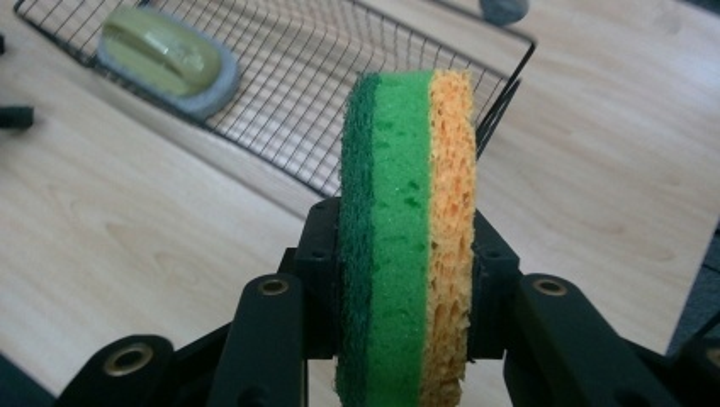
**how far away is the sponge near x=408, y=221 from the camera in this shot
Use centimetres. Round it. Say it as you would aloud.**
Seven centimetres

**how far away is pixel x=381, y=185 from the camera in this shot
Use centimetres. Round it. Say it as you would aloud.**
Seven centimetres

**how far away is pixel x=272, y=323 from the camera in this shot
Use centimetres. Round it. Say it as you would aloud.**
Six centimetres

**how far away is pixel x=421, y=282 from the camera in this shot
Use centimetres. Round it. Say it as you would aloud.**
Seven centimetres

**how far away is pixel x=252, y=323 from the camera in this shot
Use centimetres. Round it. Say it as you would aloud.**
Six centimetres

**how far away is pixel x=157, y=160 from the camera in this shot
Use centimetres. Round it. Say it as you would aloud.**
Thirty-four centimetres

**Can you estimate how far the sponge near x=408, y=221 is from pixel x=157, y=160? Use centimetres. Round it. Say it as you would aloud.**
Thirty-three centimetres

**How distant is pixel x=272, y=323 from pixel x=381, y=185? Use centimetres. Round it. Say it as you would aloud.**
Three centimetres

